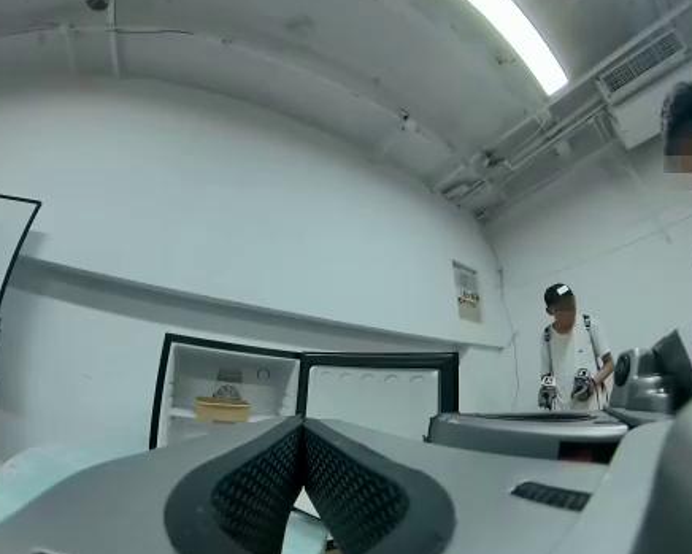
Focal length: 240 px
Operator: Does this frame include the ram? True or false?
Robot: false
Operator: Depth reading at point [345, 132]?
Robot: ~190 centimetres
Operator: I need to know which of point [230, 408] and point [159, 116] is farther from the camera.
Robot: point [159, 116]
